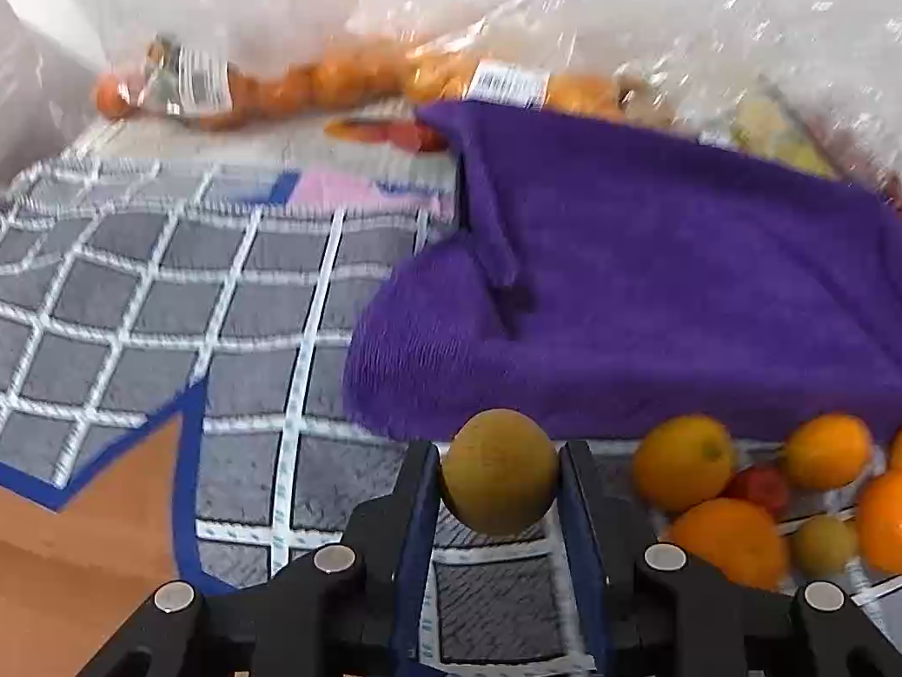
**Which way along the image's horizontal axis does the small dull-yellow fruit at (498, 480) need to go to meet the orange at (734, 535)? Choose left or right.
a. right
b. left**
a

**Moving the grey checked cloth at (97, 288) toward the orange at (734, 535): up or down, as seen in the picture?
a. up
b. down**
b

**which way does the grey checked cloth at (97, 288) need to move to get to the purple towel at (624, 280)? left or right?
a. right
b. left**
a

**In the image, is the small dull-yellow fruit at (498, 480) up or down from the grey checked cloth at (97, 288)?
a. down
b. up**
a

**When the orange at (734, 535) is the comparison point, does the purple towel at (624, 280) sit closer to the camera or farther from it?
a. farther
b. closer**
a

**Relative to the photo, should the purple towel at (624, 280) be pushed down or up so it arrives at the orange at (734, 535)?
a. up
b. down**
b

